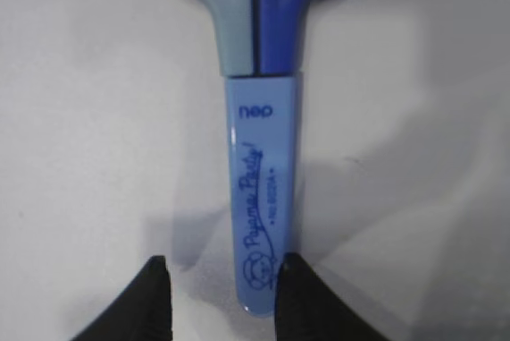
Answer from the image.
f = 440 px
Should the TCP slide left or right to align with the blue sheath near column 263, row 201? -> right
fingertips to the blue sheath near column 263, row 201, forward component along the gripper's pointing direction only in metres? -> 0.006m
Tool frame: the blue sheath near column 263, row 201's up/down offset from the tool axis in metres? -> 0.017m up
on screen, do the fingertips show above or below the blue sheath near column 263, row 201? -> below
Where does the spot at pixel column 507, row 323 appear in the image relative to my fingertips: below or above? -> below
